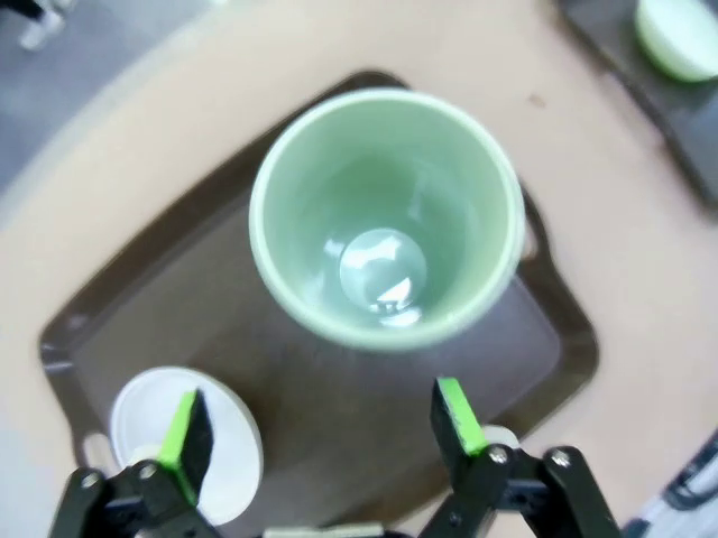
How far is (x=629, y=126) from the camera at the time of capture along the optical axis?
28.8 cm

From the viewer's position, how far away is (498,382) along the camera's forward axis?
275mm

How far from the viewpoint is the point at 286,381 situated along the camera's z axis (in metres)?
0.287

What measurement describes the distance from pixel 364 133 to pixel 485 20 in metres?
0.265

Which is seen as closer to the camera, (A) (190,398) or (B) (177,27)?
(A) (190,398)

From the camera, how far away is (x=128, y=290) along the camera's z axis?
30.6cm

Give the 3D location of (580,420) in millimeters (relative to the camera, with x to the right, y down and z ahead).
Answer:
(180, 112, 270)

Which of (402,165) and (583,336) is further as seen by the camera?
(583,336)

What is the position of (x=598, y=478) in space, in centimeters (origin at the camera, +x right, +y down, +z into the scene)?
(20.4, 16.6, 26.3)

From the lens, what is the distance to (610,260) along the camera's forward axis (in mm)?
280

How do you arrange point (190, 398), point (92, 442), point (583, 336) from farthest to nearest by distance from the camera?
point (92, 442)
point (583, 336)
point (190, 398)

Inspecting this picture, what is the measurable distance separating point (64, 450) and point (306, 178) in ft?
1.192

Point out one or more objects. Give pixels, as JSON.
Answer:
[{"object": "pale green cup", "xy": [387, 214]}]

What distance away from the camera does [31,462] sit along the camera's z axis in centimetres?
30.5

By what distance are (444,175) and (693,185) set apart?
305mm

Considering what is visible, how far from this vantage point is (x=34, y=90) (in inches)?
14.08

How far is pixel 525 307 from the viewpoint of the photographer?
0.279 metres

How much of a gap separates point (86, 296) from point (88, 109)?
0.206 meters
